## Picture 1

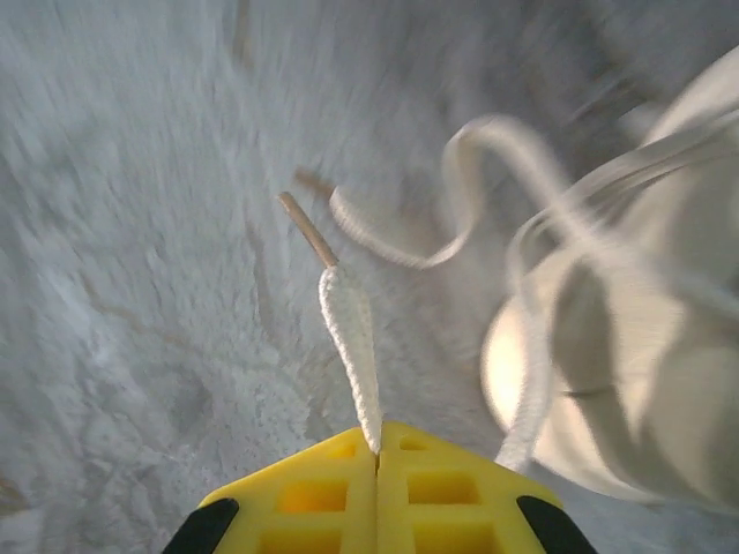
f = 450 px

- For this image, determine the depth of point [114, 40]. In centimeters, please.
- 16.7cm
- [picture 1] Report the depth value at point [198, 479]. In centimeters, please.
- 15.8cm
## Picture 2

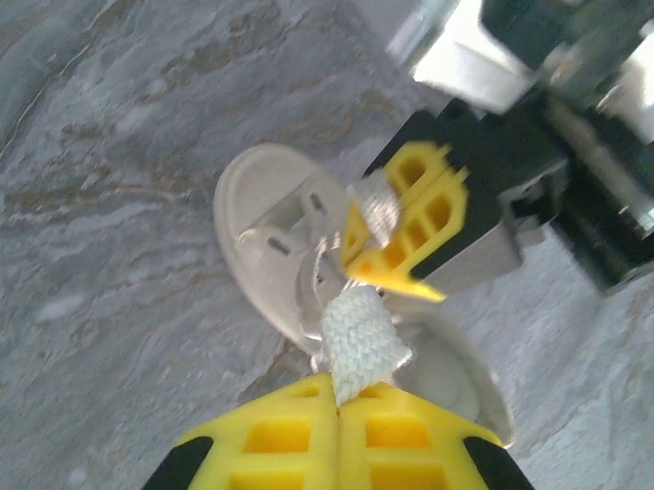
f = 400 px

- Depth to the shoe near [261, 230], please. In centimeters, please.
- 25.8cm
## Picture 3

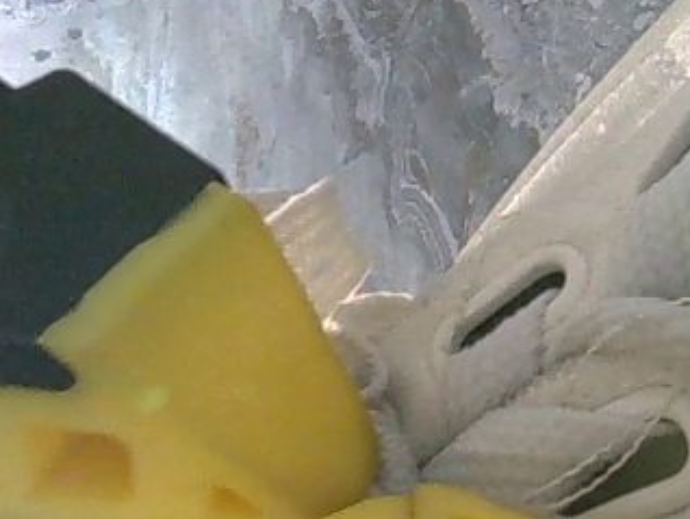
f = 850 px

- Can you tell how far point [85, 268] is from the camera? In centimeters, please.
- 8.4cm
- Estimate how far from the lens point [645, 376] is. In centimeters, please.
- 8.4cm
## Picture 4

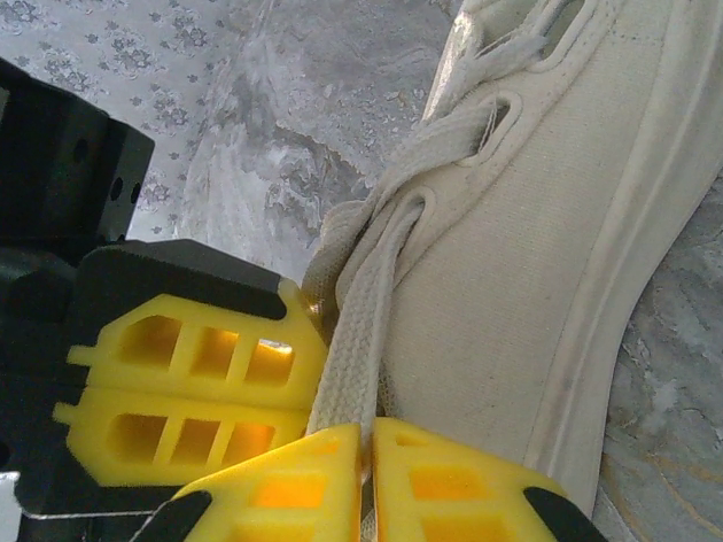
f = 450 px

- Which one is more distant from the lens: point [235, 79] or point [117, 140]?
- point [235, 79]
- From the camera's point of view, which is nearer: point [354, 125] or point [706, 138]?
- point [706, 138]
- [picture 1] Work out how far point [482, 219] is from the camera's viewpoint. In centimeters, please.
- 17.7cm
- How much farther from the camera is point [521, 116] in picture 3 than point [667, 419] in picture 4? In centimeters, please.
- 7.2cm
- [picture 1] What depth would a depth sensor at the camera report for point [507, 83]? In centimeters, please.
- 18.3cm
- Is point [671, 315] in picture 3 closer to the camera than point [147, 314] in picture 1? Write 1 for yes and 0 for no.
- 1
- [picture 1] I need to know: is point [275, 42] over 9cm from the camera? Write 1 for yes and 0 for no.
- 1
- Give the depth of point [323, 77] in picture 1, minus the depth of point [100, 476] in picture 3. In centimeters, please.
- 8.5cm
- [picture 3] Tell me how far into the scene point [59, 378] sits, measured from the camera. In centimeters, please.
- 7.8cm
